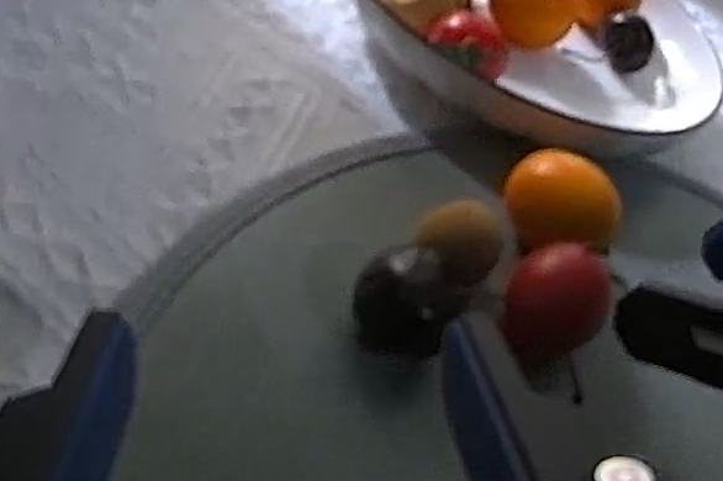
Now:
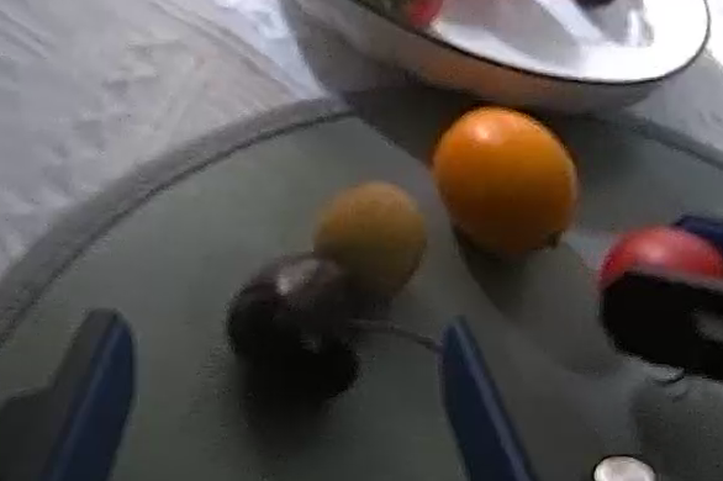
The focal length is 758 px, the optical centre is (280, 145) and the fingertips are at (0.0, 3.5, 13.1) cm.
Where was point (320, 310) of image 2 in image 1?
[429, 286]
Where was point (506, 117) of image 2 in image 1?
[562, 156]
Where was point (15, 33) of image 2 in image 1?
[149, 61]
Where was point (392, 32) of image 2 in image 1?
[469, 82]
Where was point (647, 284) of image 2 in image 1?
[656, 300]
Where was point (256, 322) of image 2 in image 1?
[381, 293]
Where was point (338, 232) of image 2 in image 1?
[437, 231]
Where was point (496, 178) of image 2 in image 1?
[554, 203]
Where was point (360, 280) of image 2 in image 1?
[452, 269]
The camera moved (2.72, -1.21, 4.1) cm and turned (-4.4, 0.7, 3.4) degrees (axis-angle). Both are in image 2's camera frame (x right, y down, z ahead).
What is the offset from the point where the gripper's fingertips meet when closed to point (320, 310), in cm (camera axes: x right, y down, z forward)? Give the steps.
Same point in image 1: (429, 286)
Lens distortion: small
Without the rotation = (429, 286) rotated by (4.4, -0.7, -3.4) degrees = (424, 218)
Parallax in x = 424 - 320 = 104 px
Pixels from centre = 424 - 280 = 144 px
Depth = (focal length × move right - pixels from centre × move ahead) / parallax = (758 × 2.72 - 144 × 4.1) / 104 = (2061.76 - 590.4) / 104 = 1471.36 / 104 = 14.1 cm
Right of the camera = (x - centre x) × depth / focal length = (320 - 280) × 14.1 / 758 = 0.7 cm
Down from the camera = (y - centre y) × depth / focal length = (310 - 145) × 14.1 / 758 = 3.1 cm
From the fingertips = (right, down, depth) - fingertips = (0.7, 3.1, 14.1) - (0.0, 3.5, 13.1) = (0.7, -0.4, 1.0) cm
Would the fingertips close on that exact spot? maybe
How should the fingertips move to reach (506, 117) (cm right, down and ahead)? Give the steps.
Same point in image 1: (562, 156)
Lens distortion: too large to triangulate
Estimated depth ≈ 17.5 cm
Right of the camera ≈ 5.4 cm
Down from the camera ≈ -0.7 cm
From the fingertips = (right, down, depth) - fingertips = (5.4, -0.7, 17.5) - (0.0, 3.5, 13.1) = (5.4, -4.2, 4.4) cm
Would the fingertips close on that exact spot? no
